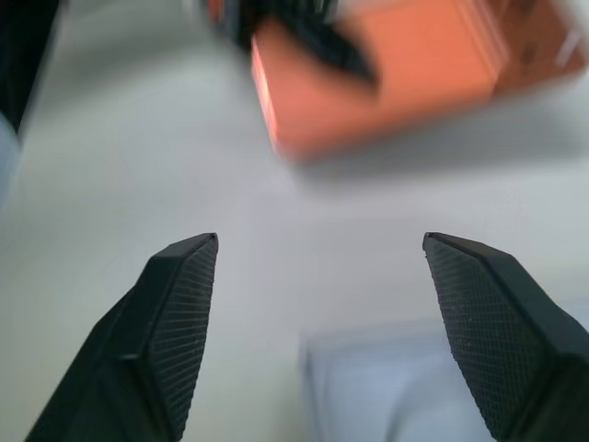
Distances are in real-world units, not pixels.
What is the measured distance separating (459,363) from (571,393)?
1.05 inches

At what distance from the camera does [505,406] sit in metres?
0.065

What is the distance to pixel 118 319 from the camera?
61mm

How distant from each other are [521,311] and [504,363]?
0.035 ft

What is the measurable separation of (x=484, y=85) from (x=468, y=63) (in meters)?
0.014

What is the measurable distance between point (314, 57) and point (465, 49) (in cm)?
8.1

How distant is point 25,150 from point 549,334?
280 millimetres

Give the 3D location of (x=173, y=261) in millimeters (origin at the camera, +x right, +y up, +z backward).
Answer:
(-24, -8, -73)

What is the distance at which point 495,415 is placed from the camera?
2.65 inches

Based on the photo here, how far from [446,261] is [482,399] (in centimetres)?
3.1

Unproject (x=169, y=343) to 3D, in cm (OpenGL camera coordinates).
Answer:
(-2.1, -2.2, -6.4)

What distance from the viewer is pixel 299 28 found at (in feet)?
0.629

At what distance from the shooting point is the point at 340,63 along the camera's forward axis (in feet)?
0.621

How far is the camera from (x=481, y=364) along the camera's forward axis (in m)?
0.072

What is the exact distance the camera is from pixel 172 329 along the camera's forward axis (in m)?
0.066

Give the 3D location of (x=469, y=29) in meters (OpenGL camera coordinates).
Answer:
(0.098, 0.105, -0.195)

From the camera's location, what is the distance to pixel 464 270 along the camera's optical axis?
0.080m

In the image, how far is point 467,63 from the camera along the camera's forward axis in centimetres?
18.9
